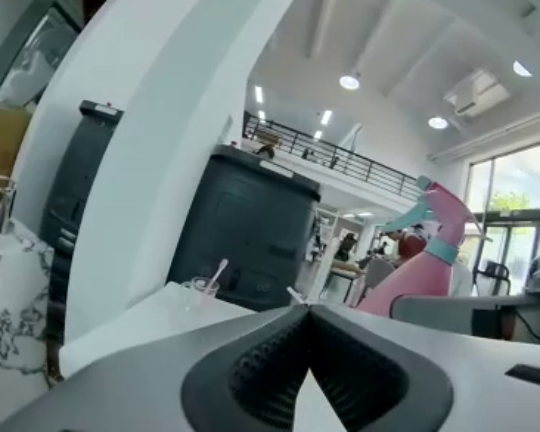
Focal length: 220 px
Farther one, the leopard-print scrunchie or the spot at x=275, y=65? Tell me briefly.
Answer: This image doesn't seem to have a leopard-print scrunchie in it.
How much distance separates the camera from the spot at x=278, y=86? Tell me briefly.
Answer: Along the camera's viewing axis, the spot at x=278, y=86 is 627cm out.
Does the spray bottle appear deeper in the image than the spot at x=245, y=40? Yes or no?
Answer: no
